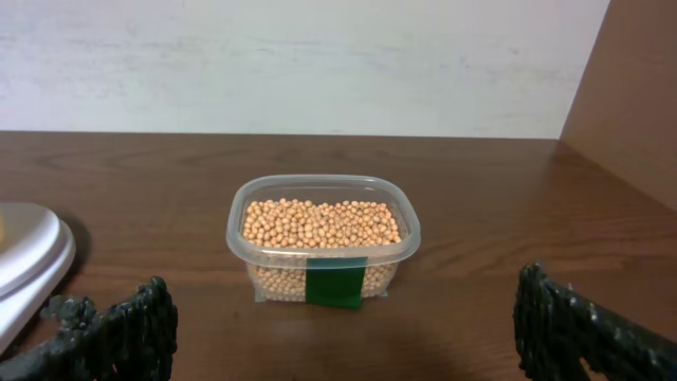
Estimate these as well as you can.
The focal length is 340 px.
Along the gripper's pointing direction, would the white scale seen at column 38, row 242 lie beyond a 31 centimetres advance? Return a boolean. false
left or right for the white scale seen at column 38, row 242 The answer is left.
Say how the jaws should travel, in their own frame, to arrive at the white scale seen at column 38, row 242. Shift 25.4 centimetres left, 9.1 centimetres down and 17.0 centimetres forward.
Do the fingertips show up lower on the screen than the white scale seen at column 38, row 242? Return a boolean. True.
